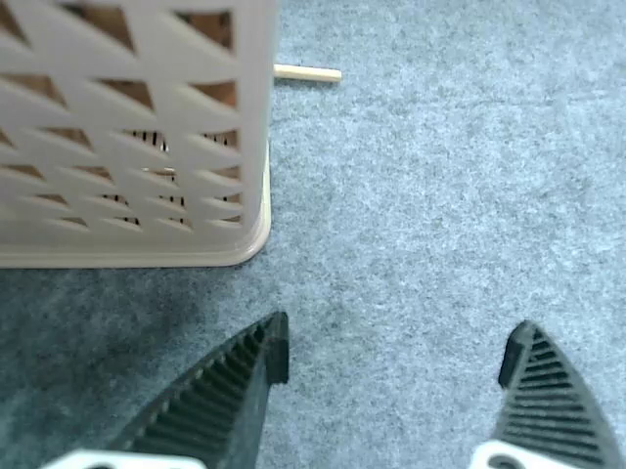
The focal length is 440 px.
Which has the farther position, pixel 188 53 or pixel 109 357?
pixel 109 357

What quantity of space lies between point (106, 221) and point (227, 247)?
4.2 centimetres

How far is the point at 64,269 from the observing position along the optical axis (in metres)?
0.16

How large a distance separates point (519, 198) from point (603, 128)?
71 millimetres

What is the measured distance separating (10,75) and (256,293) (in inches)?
4.24

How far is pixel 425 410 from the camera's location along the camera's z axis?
162 millimetres

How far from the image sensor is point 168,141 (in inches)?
3.80

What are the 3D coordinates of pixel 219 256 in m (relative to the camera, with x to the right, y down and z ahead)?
(-0.039, 0.008, 0.164)

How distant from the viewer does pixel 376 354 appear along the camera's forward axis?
0.547 ft

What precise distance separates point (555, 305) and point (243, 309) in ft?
0.43

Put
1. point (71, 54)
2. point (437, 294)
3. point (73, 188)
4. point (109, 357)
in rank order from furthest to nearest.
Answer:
point (437, 294)
point (109, 357)
point (73, 188)
point (71, 54)

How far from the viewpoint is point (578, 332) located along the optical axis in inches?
7.26

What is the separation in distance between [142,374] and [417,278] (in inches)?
4.27

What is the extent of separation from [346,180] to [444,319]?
2.79 inches

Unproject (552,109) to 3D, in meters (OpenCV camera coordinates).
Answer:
(0.118, -0.064, 0.229)

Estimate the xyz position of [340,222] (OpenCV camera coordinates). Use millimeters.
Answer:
(7, -5, 184)

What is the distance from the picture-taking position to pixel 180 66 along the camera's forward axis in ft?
0.25

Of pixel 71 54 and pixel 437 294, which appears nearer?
pixel 71 54

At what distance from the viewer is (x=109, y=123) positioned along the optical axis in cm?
9.0

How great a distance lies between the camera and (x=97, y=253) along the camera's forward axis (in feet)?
0.51

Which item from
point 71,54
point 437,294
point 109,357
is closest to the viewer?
point 71,54

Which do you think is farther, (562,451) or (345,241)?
(345,241)

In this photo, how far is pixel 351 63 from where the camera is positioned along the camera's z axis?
0.715ft
